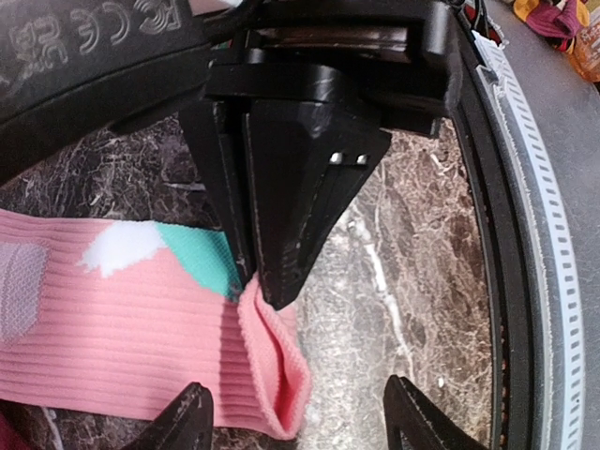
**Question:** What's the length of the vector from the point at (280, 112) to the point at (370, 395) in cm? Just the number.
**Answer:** 12.8

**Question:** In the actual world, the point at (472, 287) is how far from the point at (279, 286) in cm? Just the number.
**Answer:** 12.4

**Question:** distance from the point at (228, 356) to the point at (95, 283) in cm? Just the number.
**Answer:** 6.0

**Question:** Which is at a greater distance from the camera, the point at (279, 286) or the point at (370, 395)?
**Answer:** point at (370, 395)

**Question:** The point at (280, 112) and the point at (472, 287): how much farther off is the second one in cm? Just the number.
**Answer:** 9.3

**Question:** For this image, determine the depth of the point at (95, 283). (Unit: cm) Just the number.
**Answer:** 10.7

